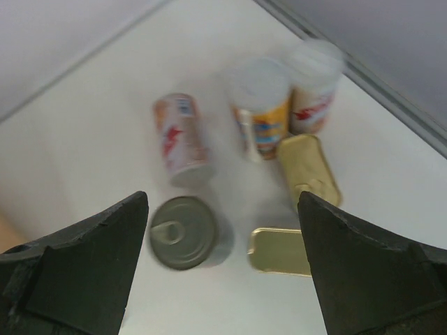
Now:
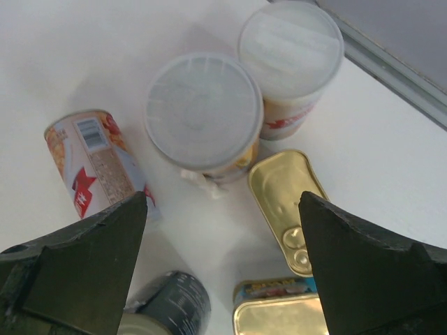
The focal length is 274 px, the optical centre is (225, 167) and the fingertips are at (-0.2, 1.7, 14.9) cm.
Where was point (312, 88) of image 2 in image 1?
[322, 84]
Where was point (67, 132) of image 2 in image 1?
[170, 103]
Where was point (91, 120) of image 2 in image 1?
[185, 99]
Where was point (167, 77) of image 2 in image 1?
[243, 66]
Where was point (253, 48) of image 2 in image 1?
[292, 61]
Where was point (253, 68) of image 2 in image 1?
[289, 70]
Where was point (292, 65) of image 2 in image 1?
[312, 72]
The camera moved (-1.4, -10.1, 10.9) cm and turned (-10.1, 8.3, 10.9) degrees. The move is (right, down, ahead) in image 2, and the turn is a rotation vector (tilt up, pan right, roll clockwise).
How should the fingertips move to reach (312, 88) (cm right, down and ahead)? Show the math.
In image 1: (322, 84)
Lens distortion: small
With the camera's turn undone = (322, 84) rotated by (10.1, -8.3, -10.9) degrees = (262, 18)
Shift in y = 18 - 88 = -70 px
Pixels from centre = 18 - 167 = -149 px
Depth = (focal length * move down - pixels from centre * move ahead) / shift = (274 * (-10.1) - (-149) * 10.9) / (-70) = (-2767.4 - (-1624.1)) / (-70) = -1143.3 / (-70) = 16.3 cm
Right of the camera = (x - centre x) * depth / focal length = (312 - 225) * 16.3 / 274 = 5.2 cm
Down from the camera = (y - centre y) * depth / focal length = (88 - 167) * 16.3 / 274 = -4.7 cm
From the fingertips = (right, down, depth) - fingertips = (5.2, -4.7, 16.3) - (-0.2, 1.7, 14.9) = (5.4, -6.4, 1.4) cm
Between the fingers? no
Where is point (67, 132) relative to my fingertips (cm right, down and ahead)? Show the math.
In image 1: (170, 103)
Lens distortion: small
With the camera's turn undone = (170, 103) rotated by (10.1, -8.3, -10.9) degrees = (105, 62)
Shift in y = 62 - 132 = -70 px
Pixels from centre = 62 - 167 = -105 px
Depth = (focal length * move down - pixels from centre * move ahead) / shift = (274 * (-10.1) - (-105) * 10.9) / (-70) = (-2767.4 - (-1144.5)) / (-70) = -1622.9 / (-70) = 23.2 cm
Right of the camera ≈ -13.5 cm
Down from the camera ≈ -3.0 cm
From the fingertips = (right, down, depth) - fingertips = (-13.5, -3.0, 23.2) - (-0.2, 1.7, 14.9) = (-13.3, -4.7, 8.3) cm
Between the fingers? no
